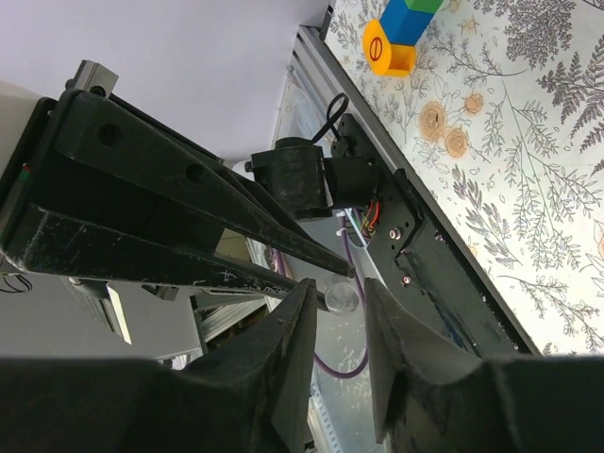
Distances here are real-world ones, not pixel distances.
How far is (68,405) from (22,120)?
14.2cm

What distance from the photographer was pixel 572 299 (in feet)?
0.922

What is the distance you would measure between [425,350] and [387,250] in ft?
1.378

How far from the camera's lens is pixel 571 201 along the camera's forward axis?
274mm

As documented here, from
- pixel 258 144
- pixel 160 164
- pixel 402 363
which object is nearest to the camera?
pixel 402 363

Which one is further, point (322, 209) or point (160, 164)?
point (322, 209)

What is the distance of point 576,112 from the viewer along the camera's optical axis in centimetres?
26.5

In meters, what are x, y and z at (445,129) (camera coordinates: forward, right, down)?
(0.383, 0.139, -0.093)

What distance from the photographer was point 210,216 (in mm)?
165

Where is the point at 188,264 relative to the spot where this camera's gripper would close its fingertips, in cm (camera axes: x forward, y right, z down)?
(1.6, -5.8, -0.5)

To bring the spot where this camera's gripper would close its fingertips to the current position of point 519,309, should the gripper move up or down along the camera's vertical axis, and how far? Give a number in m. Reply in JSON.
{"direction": "down", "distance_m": 0.049}

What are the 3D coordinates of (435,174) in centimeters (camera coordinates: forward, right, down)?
(40.2, 13.5, -5.3)

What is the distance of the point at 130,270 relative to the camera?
0.158 meters

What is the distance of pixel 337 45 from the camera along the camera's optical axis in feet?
1.810

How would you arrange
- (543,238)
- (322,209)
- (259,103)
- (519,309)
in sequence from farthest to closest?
(259,103) > (322,209) > (519,309) > (543,238)

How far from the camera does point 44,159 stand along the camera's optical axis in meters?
0.141

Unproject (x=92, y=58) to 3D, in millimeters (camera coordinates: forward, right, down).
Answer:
(585, -283, -228)

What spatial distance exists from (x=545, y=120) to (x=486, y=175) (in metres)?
0.069

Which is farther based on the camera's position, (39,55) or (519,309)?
(39,55)

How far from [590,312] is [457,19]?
0.270 metres

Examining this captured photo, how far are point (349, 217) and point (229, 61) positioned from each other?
1.043 ft

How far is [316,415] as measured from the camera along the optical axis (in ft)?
2.503

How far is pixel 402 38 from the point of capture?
39.6 centimetres

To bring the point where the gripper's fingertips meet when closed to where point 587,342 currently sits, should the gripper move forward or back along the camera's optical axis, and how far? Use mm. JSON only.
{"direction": "forward", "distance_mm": 125}

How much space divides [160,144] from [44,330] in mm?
1039

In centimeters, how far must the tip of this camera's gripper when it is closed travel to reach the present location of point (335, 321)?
51.3

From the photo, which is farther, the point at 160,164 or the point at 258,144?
the point at 258,144
